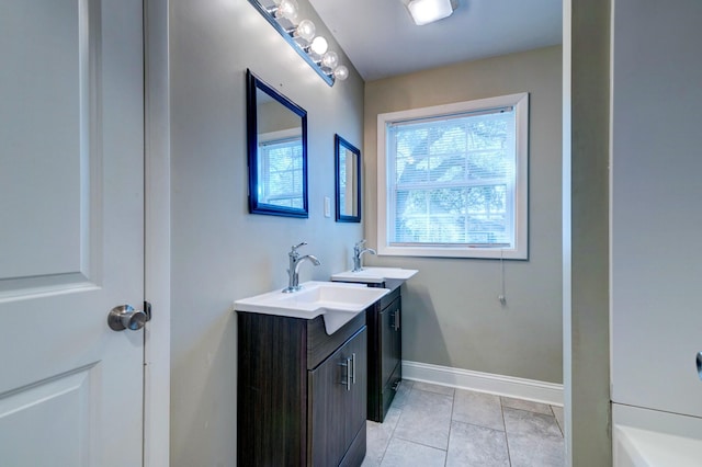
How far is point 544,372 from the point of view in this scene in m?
2.13

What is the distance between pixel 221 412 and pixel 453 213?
2041mm

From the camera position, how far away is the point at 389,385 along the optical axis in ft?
6.71

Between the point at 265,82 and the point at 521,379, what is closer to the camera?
the point at 265,82

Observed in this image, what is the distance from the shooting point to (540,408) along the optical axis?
206cm

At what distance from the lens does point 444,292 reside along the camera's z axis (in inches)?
94.3

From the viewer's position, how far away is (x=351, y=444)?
139cm

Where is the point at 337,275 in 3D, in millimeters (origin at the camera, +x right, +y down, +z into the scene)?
(-93, 287, 2006)

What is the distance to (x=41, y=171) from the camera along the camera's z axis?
25.1 inches

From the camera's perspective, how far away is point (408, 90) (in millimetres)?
2500

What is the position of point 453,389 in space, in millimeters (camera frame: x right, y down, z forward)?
(801, 1220, 2307)

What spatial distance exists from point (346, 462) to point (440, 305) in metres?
1.38

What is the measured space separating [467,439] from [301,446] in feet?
3.77

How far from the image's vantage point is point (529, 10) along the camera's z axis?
1.79 metres

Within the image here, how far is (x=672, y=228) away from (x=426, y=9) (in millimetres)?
1662

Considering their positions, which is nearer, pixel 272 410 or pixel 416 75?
pixel 272 410

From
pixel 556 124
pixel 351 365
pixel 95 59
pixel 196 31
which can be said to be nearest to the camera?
pixel 95 59

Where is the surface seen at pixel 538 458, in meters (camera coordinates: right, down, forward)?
(1.00, 1.20, 1.57)

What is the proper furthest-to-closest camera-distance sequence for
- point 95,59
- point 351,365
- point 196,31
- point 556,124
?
point 556,124, point 351,365, point 196,31, point 95,59

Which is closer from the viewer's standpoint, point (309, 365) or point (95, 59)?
point (95, 59)

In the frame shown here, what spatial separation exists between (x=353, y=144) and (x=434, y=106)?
0.73m

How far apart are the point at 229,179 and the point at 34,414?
0.84m

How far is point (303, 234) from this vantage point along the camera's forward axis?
1678 mm
